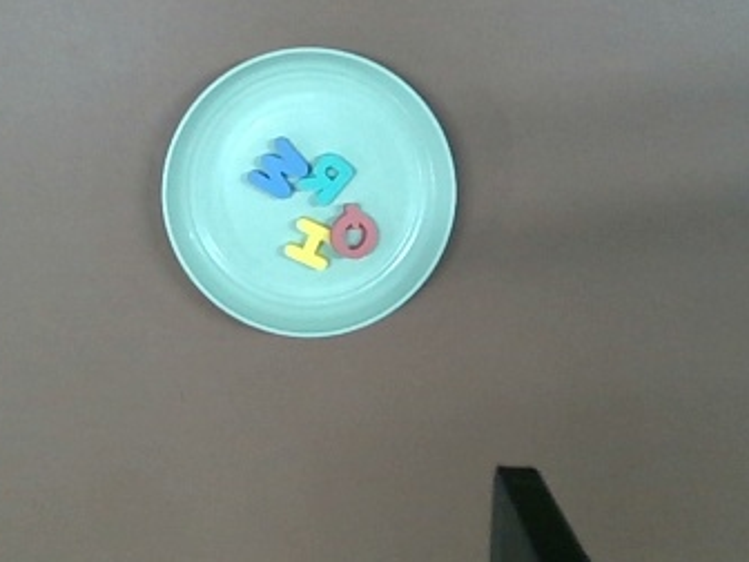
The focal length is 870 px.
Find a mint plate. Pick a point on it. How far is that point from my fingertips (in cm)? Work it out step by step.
Where the fingertips would meet: pixel (240, 510), depth ≈ 16.4 cm
Mint plate: pixel (224, 275), depth ≈ 61.1 cm
Forward = object depth - fingertip depth = 61.1 - 16.4 = 44.7 cm
Right of the fingertips ≈ -3.9 cm
Down from the fingertips ≈ 0.3 cm
Distance = sqrt(forward^2 + right^2 + down^2) = sqrt(44.7^2 + (-3.9)^2 + 0.3^2) = 44.9 cm
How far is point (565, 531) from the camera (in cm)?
12.6
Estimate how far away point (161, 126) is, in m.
0.607
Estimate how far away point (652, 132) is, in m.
0.611
